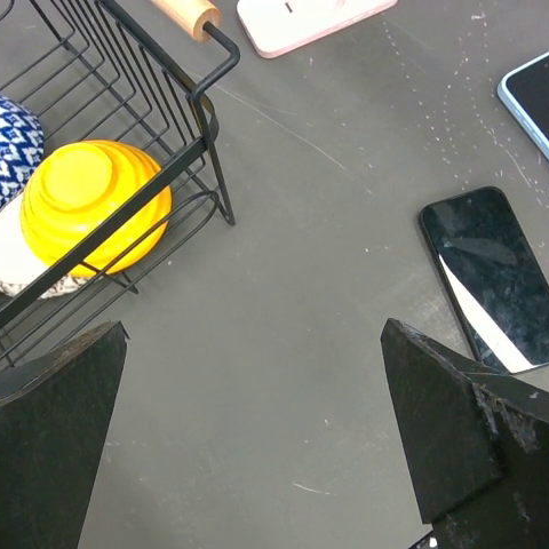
Tip to tip, the phone @ column 508, row 311 measures about 0.145 meters.
Judging by eye, the phone @ column 508, row 311 is 0.340 meters from the camera.
In reality, the phone @ column 508, row 311 is 0.073 meters wide.
